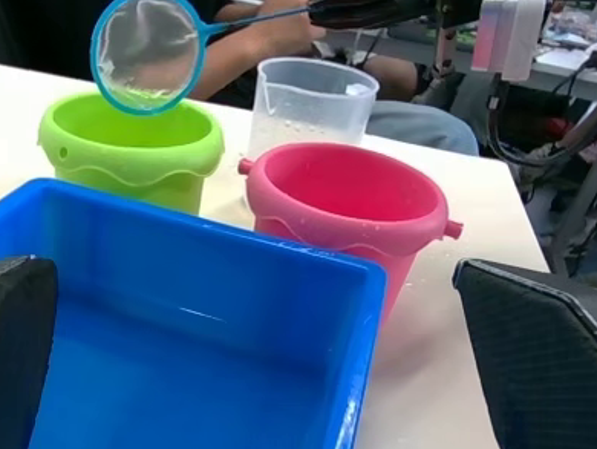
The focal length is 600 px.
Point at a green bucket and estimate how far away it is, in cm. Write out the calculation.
Pixel: (158, 160)
Edges: (41, 120), (216, 165)
Size in the image = √((216 - 41)² + (165 - 120)²) = 181 px
Actual size ≈ 10.4 cm
Depth = focal length × actual size / size in the image = 600 × 10.4 / 181 = 34.5 cm
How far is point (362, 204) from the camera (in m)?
0.371
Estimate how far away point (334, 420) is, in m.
0.206
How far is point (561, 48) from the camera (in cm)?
112.3
